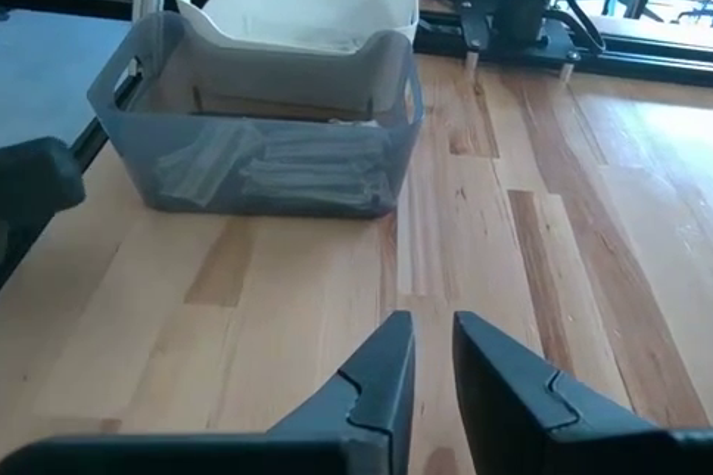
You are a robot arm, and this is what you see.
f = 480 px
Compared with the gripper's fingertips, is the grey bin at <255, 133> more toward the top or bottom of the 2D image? top
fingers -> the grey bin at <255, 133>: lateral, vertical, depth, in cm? left by 9.3, up by 2.0, forward by 19.4
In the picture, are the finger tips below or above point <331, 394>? above
